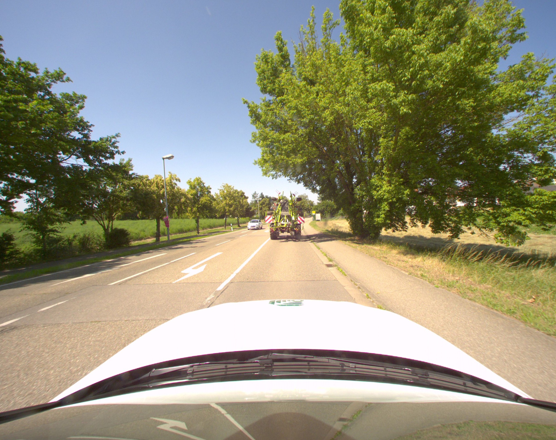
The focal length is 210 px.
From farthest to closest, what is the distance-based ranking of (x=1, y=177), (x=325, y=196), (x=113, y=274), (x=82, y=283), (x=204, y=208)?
(x=204, y=208) → (x=325, y=196) → (x=1, y=177) → (x=113, y=274) → (x=82, y=283)

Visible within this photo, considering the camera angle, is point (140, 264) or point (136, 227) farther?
point (136, 227)

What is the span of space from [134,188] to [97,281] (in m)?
16.6

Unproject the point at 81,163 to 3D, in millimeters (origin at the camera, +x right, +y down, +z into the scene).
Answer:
(-10891, -3089, 12165)

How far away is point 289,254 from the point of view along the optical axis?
9.29 metres

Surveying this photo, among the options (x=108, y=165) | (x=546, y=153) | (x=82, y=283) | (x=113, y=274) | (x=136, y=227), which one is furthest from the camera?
(x=136, y=227)

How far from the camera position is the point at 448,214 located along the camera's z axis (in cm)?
939

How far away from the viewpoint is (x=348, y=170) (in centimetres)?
1599

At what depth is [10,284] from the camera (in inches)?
232

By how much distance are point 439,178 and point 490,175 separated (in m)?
3.48

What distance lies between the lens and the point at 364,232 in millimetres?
14691

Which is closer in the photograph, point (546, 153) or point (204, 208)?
point (546, 153)

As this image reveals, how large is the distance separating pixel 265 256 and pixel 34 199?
14.9 meters

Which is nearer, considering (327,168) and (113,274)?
(113,274)

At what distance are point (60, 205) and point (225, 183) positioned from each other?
2710cm

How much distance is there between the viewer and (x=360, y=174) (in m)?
11.6

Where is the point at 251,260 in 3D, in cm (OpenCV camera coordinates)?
(-98, 149, 798)

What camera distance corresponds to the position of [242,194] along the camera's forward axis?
2029 inches

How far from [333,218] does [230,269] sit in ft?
205

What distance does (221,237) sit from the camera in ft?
64.2

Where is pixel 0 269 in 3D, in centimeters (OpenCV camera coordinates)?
(-1256, 221, 1011)

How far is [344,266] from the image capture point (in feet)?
21.9

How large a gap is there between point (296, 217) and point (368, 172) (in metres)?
5.71
